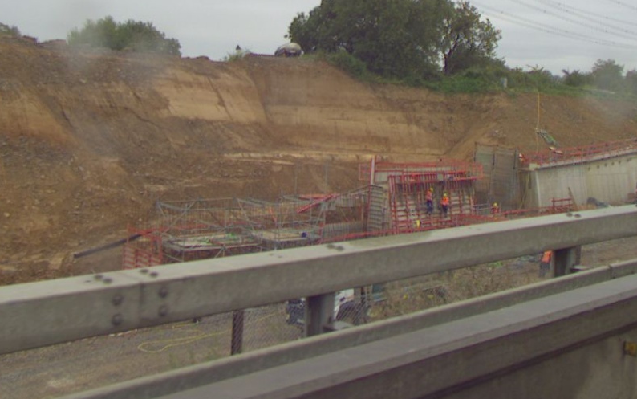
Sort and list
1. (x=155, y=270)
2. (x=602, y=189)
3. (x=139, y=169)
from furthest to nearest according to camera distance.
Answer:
(x=602, y=189) → (x=139, y=169) → (x=155, y=270)

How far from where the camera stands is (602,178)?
7885 cm

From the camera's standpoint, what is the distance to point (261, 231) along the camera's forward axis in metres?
46.1

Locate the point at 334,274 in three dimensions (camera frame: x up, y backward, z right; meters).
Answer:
(-2.82, -32.00, 0.60)

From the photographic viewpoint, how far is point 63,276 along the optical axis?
4397 cm

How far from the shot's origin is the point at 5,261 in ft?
146

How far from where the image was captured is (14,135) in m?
53.8

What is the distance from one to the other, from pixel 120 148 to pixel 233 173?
9.29m

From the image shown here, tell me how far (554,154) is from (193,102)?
3257cm

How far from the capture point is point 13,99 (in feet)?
186

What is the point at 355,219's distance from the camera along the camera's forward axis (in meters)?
56.4

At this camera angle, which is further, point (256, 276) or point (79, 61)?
point (79, 61)

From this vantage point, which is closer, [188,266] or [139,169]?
[188,266]

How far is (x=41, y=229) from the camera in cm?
4878

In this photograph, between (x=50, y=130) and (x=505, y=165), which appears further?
(x=505, y=165)

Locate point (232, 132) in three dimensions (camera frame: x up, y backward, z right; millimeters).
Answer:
(5881, -72844, -8007)

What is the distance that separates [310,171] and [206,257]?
19.8m

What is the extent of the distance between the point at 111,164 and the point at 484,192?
34426 millimetres

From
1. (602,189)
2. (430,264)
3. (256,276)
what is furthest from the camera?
(602,189)

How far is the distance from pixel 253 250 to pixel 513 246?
1682 centimetres

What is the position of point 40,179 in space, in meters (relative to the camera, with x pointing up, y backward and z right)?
(1.28, -51.89, -18.52)

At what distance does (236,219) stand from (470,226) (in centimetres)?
1851

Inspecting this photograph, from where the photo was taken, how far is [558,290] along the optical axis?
1692 inches
